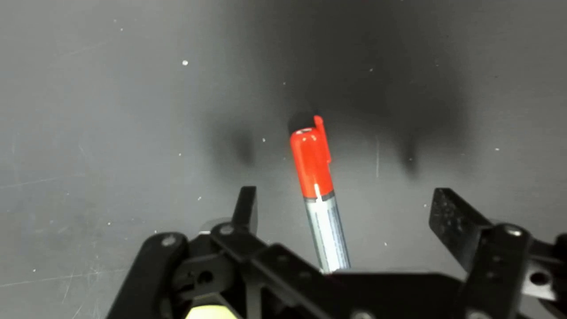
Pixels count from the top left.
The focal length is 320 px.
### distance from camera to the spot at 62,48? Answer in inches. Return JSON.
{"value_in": 6.8}

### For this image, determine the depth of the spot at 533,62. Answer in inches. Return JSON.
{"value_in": 6.9}

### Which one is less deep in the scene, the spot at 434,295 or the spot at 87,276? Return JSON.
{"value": "spot at 434,295"}

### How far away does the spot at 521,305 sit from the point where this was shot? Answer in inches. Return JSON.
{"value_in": 8.9}

